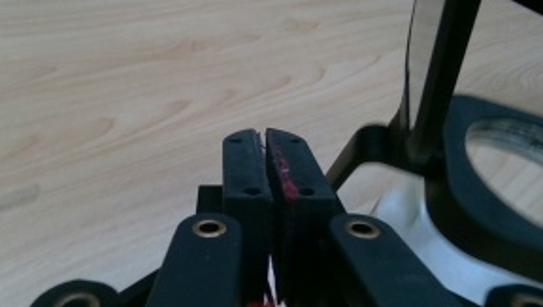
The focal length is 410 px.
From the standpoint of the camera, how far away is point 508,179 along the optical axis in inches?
10.90

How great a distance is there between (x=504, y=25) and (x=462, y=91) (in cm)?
17.9

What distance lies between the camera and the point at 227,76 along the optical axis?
0.29 m

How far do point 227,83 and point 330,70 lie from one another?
0.288 ft

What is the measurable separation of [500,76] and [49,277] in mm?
380

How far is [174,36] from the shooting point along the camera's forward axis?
31.0cm

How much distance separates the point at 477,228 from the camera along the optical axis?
0.13m

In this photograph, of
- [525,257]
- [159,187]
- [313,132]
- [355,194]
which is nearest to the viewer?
[525,257]

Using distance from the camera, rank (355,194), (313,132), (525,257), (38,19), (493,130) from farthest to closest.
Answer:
(38,19) → (313,132) → (355,194) → (493,130) → (525,257)

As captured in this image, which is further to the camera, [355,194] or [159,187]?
[355,194]

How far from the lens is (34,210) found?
0.592 ft

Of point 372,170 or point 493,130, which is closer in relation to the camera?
point 493,130

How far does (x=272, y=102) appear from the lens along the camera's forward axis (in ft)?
0.92

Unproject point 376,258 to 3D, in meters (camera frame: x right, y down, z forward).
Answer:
(0.016, 0.016, 0.066)

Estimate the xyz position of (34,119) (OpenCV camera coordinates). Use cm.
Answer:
(-13.5, -1.9, 21.8)

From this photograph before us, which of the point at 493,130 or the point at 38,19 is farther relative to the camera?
the point at 38,19

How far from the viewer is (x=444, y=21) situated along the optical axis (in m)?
0.10

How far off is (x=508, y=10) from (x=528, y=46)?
8.5 centimetres

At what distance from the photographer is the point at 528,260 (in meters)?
0.12

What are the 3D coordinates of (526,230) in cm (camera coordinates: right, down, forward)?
(7.2, 2.2, 12.6)

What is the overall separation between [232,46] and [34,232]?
20.3 centimetres

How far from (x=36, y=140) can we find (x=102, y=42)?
0.11 metres

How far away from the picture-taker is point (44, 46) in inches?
10.52
